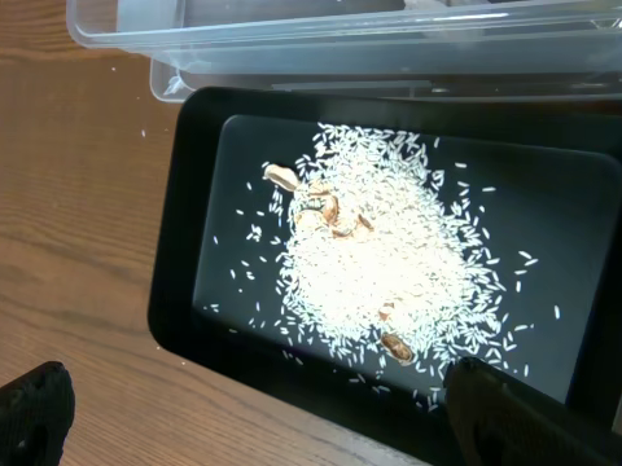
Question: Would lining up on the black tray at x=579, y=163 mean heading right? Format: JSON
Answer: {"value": true}

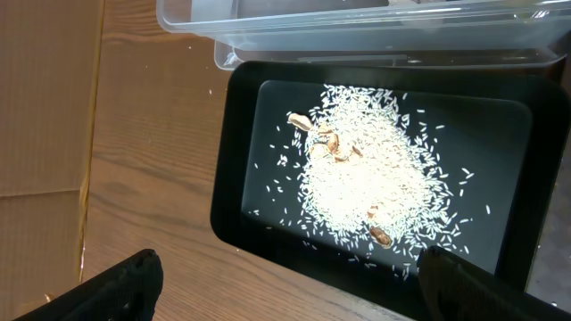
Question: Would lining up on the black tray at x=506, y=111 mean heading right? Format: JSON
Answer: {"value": true}

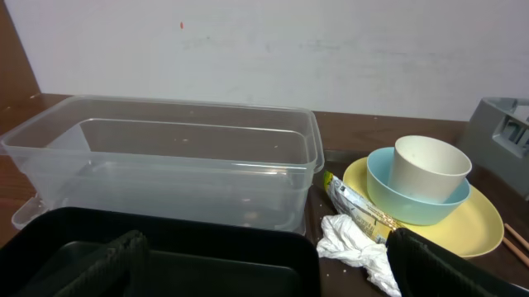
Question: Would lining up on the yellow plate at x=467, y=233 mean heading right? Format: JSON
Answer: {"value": true}

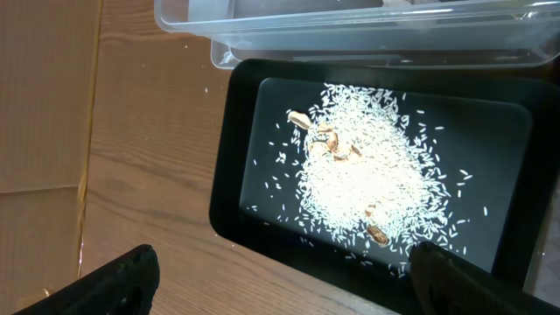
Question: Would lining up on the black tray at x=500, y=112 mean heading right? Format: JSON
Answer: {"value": true}

